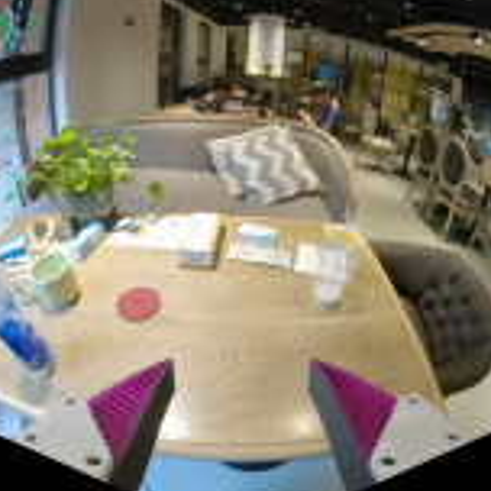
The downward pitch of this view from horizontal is 35°.
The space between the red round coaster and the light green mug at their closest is 8.7 centimetres.
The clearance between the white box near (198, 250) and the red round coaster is 9.2 centimetres.
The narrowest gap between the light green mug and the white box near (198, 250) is 22.2 centimetres.
